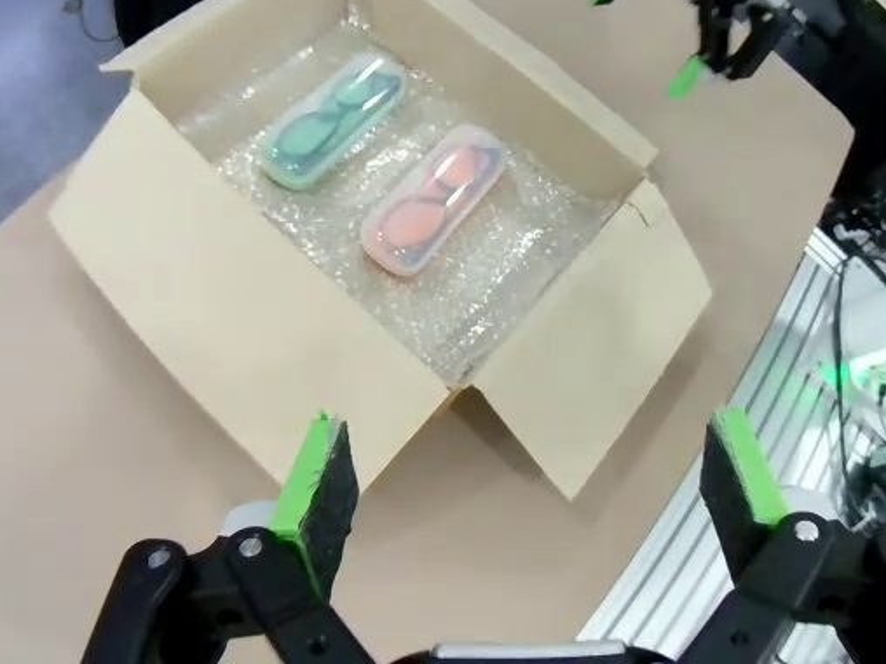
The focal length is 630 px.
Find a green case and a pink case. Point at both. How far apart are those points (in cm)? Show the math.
Green case: at (332, 119), depth ≈ 53.4 cm
Pink case: at (433, 197), depth ≈ 55.4 cm
Offset in the image plane ≈ 11.2 cm
Depth offset = 55.4 − 53.4 = 2.0 cm
Total distance = √(offset in the image plane² + depth offset²) = √(11.2² + 2.0²) = 11.4 cm
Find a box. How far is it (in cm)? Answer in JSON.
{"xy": [206, 297], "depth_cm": 40.8}
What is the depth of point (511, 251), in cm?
56.2
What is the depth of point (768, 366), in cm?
77.8
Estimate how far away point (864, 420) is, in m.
0.775
